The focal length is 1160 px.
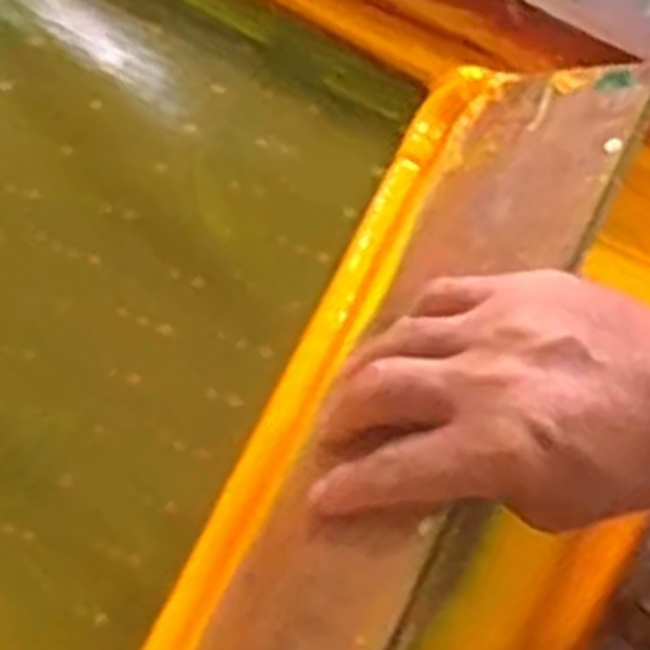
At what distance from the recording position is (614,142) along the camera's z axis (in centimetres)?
52.1

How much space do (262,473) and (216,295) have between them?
0.100 meters

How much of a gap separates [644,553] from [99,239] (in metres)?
0.297

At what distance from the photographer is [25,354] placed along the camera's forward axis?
550 millimetres

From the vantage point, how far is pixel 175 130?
60.0 cm

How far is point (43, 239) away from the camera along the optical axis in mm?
575

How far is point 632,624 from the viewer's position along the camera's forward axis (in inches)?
18.91

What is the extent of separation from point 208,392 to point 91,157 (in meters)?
0.141

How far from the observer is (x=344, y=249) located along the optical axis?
581mm

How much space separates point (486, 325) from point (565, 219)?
7.9 cm

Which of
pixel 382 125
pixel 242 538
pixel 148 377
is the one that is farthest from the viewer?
pixel 382 125

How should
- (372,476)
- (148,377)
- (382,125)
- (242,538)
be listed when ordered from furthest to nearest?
(382,125) > (148,377) > (242,538) > (372,476)

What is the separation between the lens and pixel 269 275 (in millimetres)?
575

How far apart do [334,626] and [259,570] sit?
55 millimetres

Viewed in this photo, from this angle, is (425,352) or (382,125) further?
(382,125)

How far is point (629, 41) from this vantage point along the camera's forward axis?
1.940 ft

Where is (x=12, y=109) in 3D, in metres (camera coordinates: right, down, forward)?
(-0.163, -0.112, 0.604)

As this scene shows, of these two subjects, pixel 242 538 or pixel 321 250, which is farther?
pixel 321 250

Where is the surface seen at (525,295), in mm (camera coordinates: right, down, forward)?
(78, -11, 456)

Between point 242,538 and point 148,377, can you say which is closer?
point 242,538

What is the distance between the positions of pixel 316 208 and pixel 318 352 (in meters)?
0.086

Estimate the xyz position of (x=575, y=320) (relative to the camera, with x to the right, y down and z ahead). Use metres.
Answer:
(0.096, -0.002, 0.448)

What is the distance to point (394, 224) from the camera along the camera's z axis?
1.888 ft
